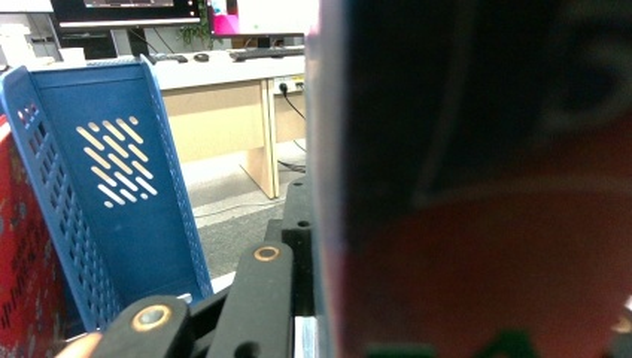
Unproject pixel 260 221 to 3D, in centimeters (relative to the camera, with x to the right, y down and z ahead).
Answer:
(-28.7, 21.7, 167.1)

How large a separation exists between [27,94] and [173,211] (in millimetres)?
163

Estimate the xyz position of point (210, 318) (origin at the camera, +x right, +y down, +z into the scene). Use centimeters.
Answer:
(-2.3, 3.1, 7.1)

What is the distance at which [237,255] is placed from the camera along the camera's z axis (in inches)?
56.81

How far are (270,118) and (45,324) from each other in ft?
4.643

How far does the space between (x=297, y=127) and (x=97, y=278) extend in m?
1.518

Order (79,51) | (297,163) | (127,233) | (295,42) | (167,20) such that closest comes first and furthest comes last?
(127,233) → (79,51) → (167,20) → (295,42) → (297,163)

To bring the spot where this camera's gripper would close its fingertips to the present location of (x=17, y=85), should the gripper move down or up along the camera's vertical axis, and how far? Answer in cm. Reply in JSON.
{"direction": "up", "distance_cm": 7.0}

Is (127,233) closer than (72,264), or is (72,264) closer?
(72,264)

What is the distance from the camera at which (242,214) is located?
1734 millimetres

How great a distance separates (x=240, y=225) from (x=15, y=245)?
1.470 meters

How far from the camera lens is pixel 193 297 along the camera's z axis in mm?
385

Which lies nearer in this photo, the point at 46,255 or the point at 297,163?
the point at 46,255

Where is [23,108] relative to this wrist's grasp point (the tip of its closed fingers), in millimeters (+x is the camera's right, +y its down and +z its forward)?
(-203, -55, 98)

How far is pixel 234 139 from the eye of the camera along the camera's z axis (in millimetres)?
1580

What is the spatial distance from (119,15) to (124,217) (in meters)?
1.555

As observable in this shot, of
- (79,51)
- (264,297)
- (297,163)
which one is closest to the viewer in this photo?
(264,297)

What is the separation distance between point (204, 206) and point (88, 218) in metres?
1.547

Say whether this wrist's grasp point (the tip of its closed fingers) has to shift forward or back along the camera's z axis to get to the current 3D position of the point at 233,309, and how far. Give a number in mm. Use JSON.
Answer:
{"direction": "back", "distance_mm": 54}

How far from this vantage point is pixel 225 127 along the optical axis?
5.021ft

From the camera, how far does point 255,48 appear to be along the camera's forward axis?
1845 millimetres

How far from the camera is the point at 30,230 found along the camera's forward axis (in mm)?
229

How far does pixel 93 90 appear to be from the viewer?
27.3cm

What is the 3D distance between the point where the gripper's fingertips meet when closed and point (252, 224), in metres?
1.591

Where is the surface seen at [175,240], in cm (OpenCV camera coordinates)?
(-16.0, 7.0, 36.8)

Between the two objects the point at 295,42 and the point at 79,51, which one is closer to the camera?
the point at 79,51

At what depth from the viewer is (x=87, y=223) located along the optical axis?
0.977 ft
